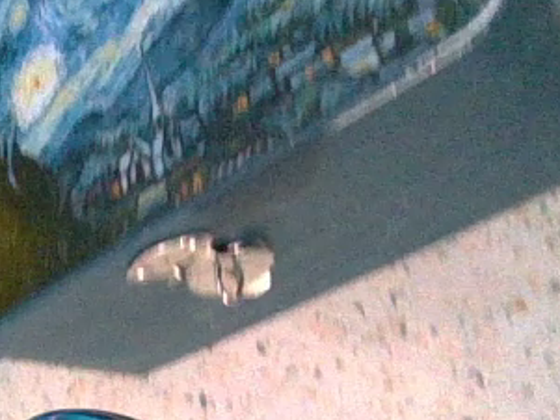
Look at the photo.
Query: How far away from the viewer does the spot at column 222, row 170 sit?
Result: Approx. 14.0 cm
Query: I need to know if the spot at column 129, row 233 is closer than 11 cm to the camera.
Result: No
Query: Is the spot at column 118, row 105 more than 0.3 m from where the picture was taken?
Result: No
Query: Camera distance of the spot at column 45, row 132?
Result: Approx. 17.9 cm
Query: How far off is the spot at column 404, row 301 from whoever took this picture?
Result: Approx. 19.4 cm
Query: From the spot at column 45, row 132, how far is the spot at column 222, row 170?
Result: Approx. 6.3 cm
